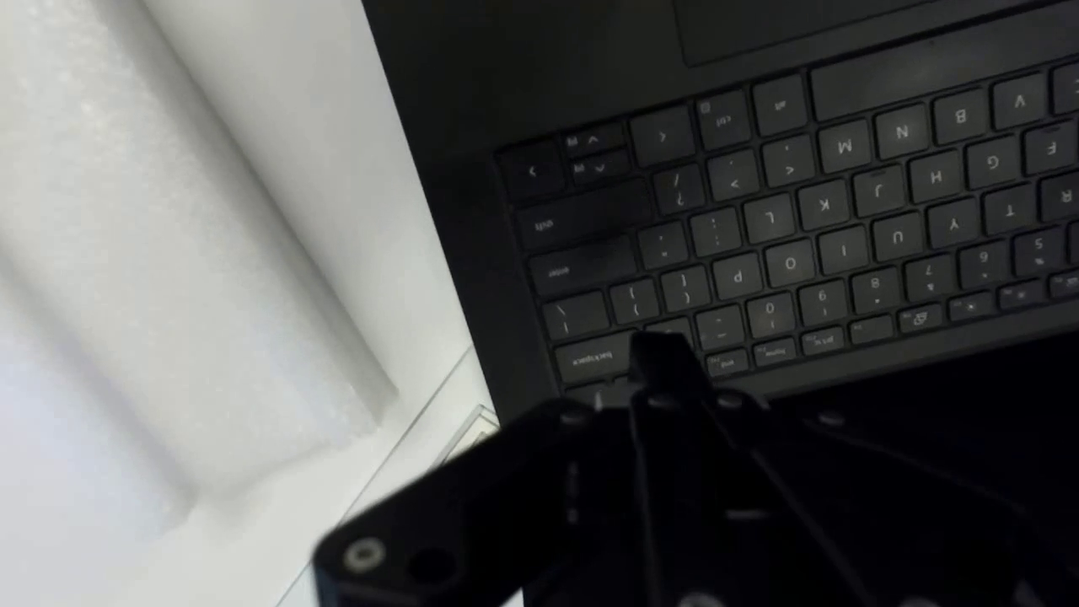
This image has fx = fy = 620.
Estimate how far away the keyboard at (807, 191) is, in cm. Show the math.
Real size ≈ 10.6 cm
Endpoints: (779, 74), (846, 351)
Size in the image = √((846 - 779)² + (351 - 74)²) = 285 px
Depth = focal length × real size / size in the image = 620 × 10.6 / 285 = 23.1 cm
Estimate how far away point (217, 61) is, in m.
0.208
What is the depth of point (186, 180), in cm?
21.1
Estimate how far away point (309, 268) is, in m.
0.230
